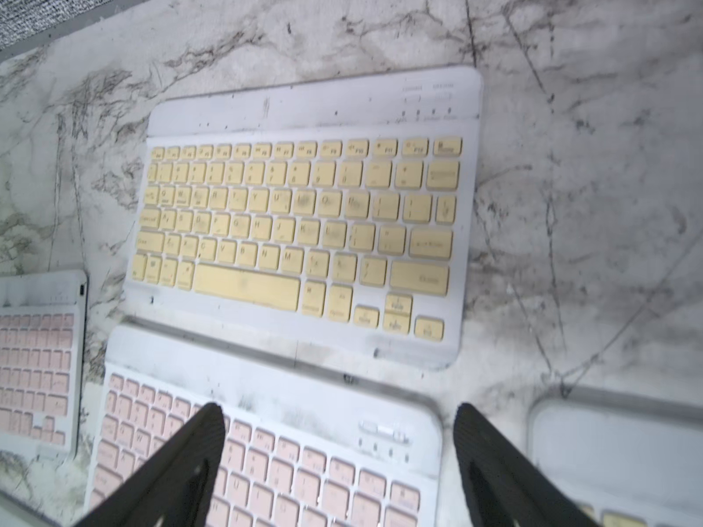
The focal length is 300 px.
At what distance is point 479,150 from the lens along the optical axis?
0.512ft

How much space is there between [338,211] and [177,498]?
0.139 meters

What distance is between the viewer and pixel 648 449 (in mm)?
127

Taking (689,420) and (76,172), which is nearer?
(689,420)

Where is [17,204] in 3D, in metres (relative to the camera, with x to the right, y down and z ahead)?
(-0.358, -0.058, 0.299)

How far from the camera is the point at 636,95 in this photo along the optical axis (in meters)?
0.137

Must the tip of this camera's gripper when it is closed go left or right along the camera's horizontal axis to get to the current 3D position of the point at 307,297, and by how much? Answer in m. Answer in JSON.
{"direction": "left", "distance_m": 0.024}

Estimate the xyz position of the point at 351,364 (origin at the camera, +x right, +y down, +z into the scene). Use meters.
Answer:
(0.000, 0.053, 0.169)

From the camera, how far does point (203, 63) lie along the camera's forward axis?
0.746ft

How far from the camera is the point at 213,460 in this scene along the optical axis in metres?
0.088

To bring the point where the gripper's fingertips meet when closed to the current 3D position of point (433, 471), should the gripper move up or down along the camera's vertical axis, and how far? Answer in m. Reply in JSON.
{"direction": "down", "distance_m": 0.048}

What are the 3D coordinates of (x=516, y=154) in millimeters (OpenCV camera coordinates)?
(82, -51, 150)

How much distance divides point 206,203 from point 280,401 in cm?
13.9

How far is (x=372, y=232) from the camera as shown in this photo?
0.170 m

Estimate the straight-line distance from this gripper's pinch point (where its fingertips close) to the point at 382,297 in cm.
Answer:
7.8

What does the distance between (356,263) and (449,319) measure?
0.057 meters

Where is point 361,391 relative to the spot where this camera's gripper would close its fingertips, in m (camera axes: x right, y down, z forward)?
(0.009, 0.018, 0.070)

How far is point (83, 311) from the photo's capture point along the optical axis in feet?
0.815

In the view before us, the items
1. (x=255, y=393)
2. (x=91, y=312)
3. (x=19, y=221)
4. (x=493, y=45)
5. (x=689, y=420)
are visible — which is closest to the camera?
(x=689, y=420)

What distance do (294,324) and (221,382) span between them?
0.067 meters

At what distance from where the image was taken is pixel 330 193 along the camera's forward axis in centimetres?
18.0

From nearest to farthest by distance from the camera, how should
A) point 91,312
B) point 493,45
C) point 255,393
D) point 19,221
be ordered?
point 493,45, point 255,393, point 91,312, point 19,221

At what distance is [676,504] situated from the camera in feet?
0.398

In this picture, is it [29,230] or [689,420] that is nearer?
[689,420]

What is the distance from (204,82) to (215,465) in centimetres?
24.6

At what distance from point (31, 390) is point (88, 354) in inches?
3.03

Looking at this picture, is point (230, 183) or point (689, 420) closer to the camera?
point (689, 420)
